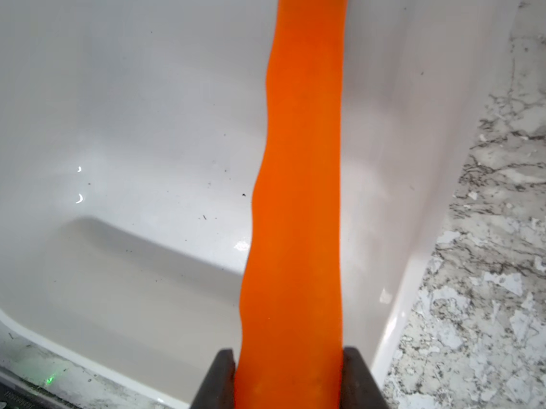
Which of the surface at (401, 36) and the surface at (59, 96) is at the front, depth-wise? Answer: the surface at (401, 36)
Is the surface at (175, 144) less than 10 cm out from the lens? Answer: no
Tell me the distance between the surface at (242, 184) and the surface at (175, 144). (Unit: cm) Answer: 5.2 cm
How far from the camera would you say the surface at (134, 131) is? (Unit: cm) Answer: 21.9 cm
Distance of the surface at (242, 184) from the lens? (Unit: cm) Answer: 21.0 cm
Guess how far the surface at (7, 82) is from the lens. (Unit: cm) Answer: 16.8 cm
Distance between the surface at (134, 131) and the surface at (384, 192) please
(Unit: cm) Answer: 16.8 cm
